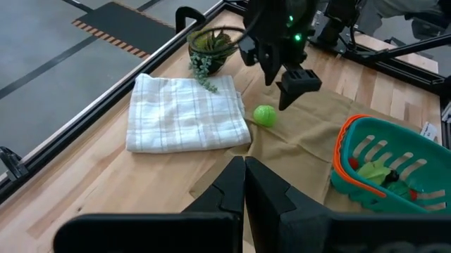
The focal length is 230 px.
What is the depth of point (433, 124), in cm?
60.0
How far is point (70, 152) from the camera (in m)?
0.44
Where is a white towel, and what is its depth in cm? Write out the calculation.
Location: (185, 119)
Endpoints: (129, 113), (243, 115)
Apparent size = sqrt((243 - 129)^2 + (115 - 113)^2) = 114 px
Real size ≈ 24.4 cm
Depth = focal length * real size / apparent size = 230 * 24.4 / 114 = 49.2 cm
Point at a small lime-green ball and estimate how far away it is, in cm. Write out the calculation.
Location: (265, 117)
Endpoints: (253, 115), (275, 115)
Apparent size = 275 - 253 = 22 px
Real size ≈ 5.0 cm
Depth = focal length * real size / apparent size = 230 * 5.0 / 22 = 52.3 cm
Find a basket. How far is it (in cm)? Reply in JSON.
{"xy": [373, 140], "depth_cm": 47.9}
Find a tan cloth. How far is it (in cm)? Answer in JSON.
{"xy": [292, 147], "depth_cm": 50.0}
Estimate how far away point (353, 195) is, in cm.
42.8
